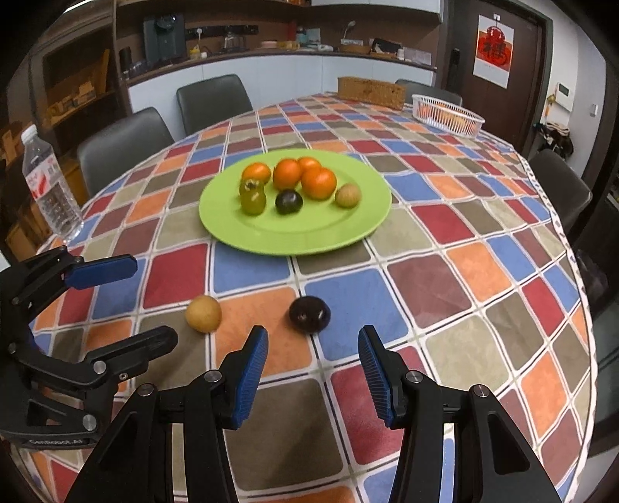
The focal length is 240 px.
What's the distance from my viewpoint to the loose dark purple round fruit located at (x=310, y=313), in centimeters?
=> 15.6 centimeters or so.
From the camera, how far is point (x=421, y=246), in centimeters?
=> The depth is 22.7 centimeters.
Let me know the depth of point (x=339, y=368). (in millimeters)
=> Around 151 millimeters.
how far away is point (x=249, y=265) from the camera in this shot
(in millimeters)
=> 210 millimeters.
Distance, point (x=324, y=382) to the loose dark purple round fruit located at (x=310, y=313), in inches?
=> Looks like 1.9 inches.
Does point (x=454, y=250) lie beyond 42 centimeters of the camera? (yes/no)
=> no
